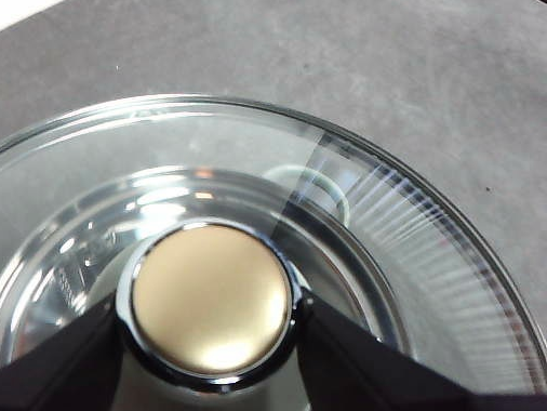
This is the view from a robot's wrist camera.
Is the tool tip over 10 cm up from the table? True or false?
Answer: True.
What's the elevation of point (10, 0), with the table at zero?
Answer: It's 2.7 cm up.
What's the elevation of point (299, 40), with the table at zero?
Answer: Its height is 0.0 cm.
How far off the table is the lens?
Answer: It's 40.4 cm up.
